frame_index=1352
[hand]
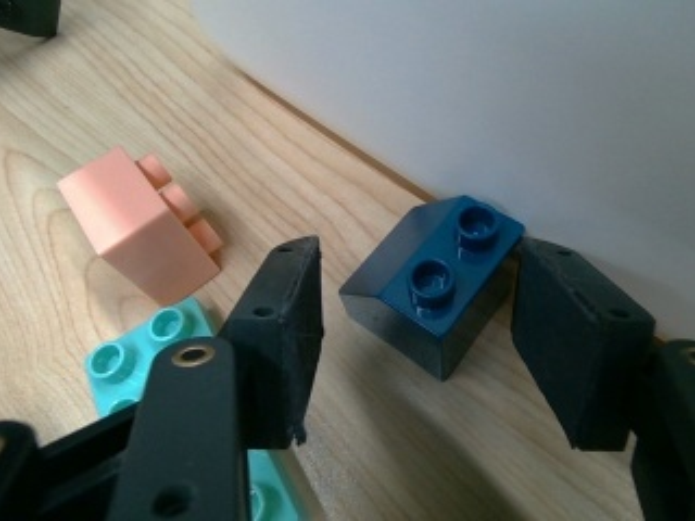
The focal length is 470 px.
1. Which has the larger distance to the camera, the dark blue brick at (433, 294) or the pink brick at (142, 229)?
The pink brick.
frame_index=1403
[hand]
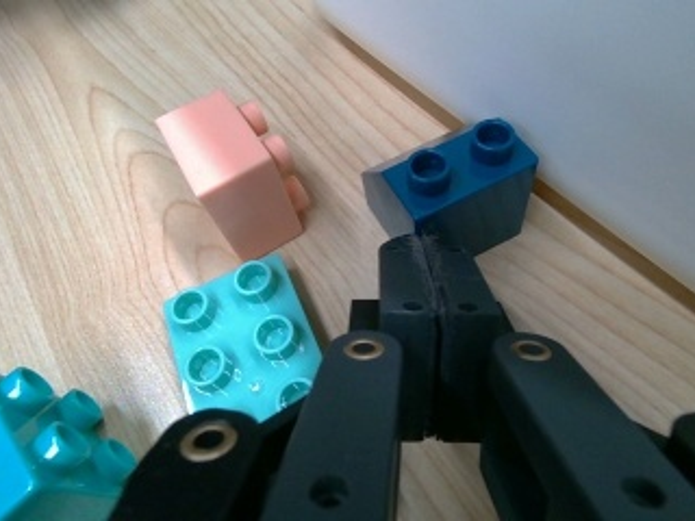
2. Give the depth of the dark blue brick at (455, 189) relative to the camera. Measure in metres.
0.092 m.
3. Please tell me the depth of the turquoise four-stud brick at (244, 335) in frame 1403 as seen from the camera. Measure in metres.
0.112 m.
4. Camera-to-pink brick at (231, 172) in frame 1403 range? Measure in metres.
0.110 m.
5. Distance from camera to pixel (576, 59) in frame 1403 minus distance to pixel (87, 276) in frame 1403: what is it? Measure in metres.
-0.056 m.
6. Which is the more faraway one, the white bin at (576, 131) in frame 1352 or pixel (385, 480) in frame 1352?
Pixel (385, 480) in frame 1352.
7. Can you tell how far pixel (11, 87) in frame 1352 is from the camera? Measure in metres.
0.216 m.
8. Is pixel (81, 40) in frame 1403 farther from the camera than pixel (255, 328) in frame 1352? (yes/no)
Yes.
